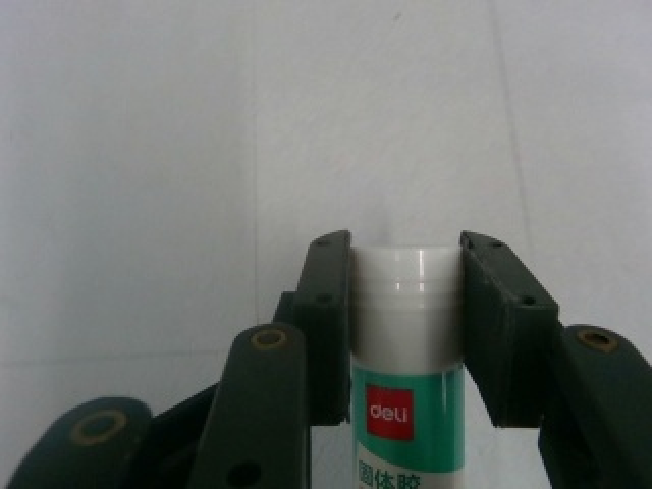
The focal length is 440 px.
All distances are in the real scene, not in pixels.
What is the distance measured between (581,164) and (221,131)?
0.128 m

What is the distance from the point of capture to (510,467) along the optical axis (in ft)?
0.442

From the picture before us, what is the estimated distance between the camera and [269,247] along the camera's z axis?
14.1 cm

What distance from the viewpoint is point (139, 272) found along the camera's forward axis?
13.8 cm

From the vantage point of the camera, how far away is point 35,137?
0.475 ft

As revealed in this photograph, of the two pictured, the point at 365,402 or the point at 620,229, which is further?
the point at 620,229

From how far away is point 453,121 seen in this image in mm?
155

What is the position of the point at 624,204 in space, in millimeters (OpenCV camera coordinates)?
(109, -15, 152)

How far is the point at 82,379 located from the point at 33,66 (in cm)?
10.0

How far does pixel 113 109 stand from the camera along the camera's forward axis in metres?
0.148

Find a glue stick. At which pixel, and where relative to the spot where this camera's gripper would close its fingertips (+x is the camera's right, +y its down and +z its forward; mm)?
[406, 345], offset (-3, 14, -22)

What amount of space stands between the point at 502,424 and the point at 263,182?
0.101 metres

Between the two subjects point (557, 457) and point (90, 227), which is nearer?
point (557, 457)

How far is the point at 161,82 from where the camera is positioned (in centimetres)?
15.1

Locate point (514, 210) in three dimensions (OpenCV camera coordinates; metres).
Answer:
(0.066, -0.012, 0.149)

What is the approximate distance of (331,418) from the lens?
7.7 cm

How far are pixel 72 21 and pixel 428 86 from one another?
0.122 meters

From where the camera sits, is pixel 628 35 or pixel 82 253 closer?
pixel 82 253
